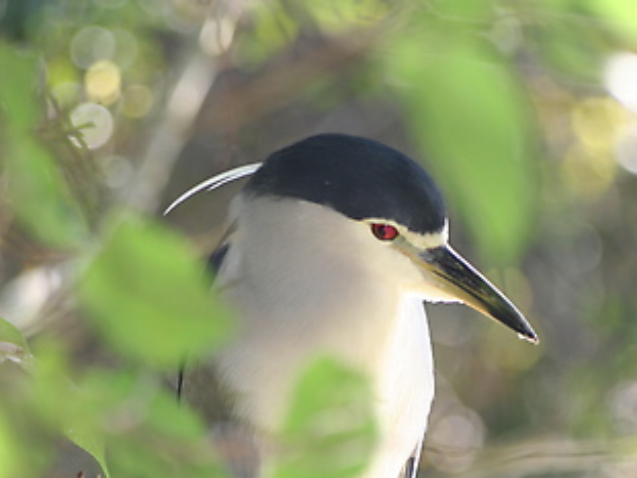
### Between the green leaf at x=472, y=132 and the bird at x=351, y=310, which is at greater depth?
When the green leaf at x=472, y=132 and the bird at x=351, y=310 are compared by camera distance, the farther is the bird.

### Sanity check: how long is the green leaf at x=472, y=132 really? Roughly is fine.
A ruler laid along the green leaf at x=472, y=132 would read about 3 inches.

